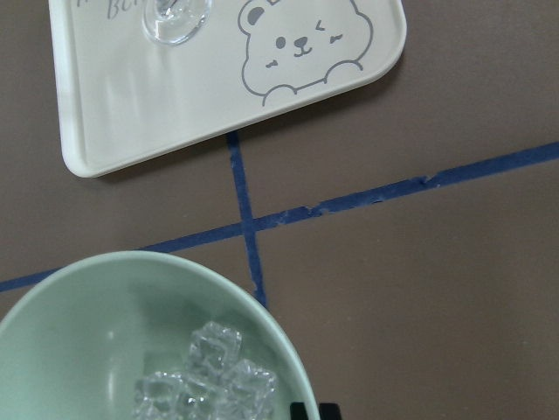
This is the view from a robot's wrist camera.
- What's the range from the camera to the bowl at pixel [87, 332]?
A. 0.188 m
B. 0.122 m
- A.
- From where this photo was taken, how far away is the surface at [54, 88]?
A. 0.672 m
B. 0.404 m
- B.
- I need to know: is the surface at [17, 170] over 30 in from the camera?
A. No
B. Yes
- A.
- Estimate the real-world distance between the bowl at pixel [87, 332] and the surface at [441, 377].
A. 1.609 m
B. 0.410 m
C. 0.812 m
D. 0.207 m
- D.
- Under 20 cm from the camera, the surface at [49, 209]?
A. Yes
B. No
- B.
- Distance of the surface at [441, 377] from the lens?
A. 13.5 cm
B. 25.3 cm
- B.
